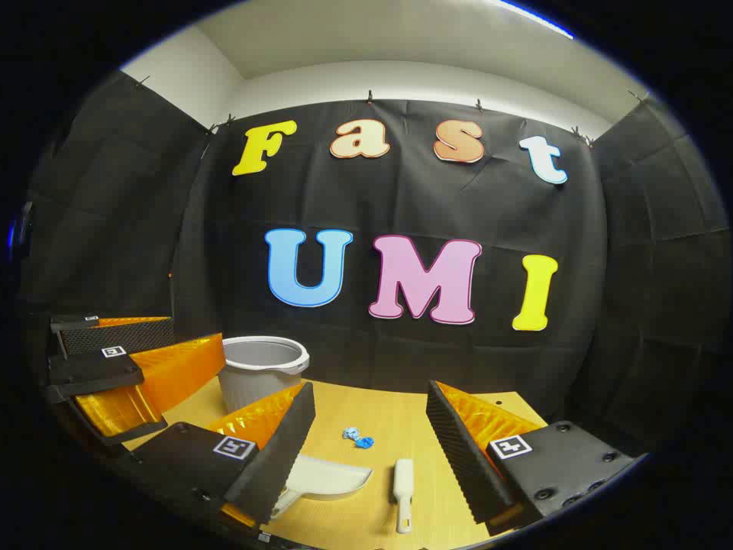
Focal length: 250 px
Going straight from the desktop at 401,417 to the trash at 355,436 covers 17.2 cm.
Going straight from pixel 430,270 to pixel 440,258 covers 5.4 cm.
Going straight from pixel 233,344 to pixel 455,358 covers 66.1 cm.
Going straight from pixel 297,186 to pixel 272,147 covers 27.3 cm.
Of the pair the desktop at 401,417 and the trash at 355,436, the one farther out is the desktop.
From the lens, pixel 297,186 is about 81.6 cm away.
